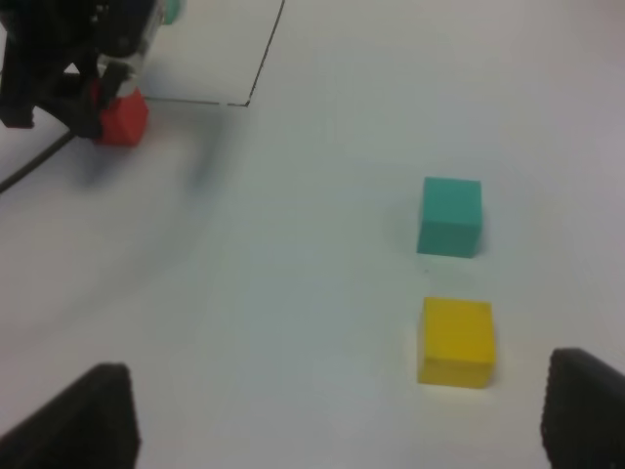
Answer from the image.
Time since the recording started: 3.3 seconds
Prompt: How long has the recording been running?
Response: 3.3 seconds

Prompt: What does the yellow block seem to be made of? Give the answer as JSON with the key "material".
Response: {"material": "plastic or painted wood"}

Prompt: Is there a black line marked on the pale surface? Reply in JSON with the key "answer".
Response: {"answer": "yes"}

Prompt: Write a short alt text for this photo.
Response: Colored blocks sit on a pale surface with dark gripper parts at the edges.

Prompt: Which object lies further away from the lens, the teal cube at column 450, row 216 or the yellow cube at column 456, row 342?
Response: the teal cube

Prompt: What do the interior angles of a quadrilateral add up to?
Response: The interior angles of a quadrilateral add up to 360 degrees.

